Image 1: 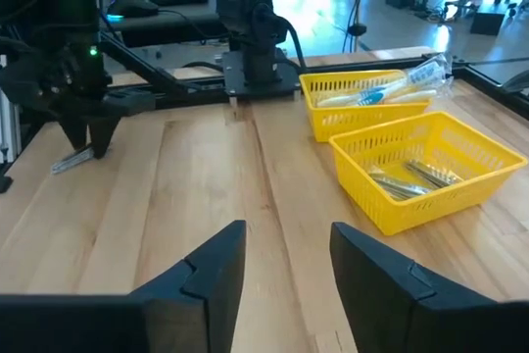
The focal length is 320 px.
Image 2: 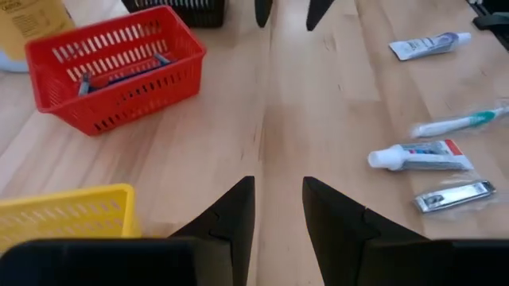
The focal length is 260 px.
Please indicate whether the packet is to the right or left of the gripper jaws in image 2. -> Right
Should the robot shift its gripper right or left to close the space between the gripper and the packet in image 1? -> Left
